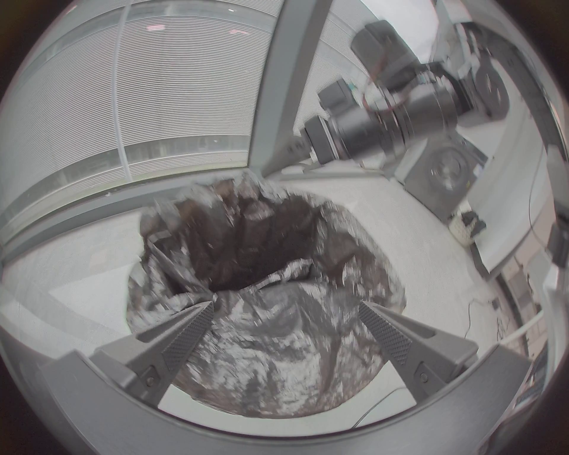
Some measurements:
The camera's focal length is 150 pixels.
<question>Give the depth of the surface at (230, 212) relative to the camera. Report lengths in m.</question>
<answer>0.173 m.</answer>
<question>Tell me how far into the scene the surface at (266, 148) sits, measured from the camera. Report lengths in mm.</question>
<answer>493 mm.</answer>
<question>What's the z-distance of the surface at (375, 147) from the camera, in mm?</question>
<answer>122 mm.</answer>
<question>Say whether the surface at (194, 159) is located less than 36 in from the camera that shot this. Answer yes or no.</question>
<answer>Yes.</answer>
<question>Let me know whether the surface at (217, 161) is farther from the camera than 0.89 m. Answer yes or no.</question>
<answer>No.</answer>
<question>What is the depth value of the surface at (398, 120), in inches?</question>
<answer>3.8 in.</answer>
